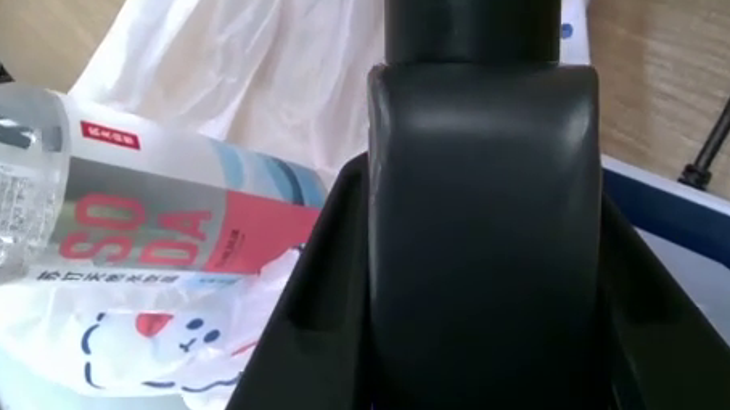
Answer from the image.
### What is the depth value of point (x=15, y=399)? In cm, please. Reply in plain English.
Point (x=15, y=399) is at a depth of 190.2 centimeters.

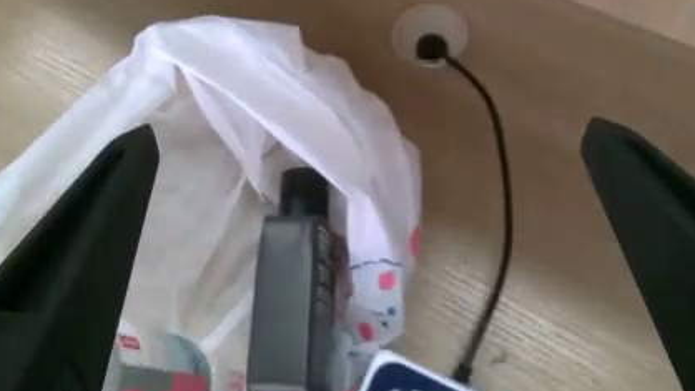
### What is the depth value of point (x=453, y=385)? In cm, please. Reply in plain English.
Point (x=453, y=385) is at a depth of 29.6 centimeters.

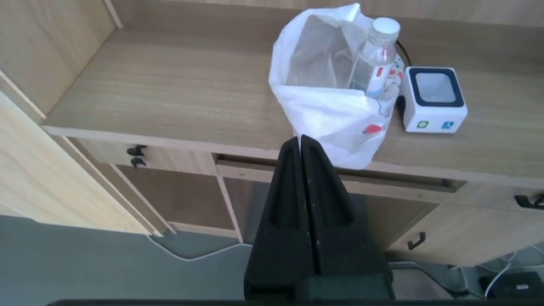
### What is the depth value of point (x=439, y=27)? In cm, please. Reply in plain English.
Point (x=439, y=27) is at a depth of 70.3 centimeters.

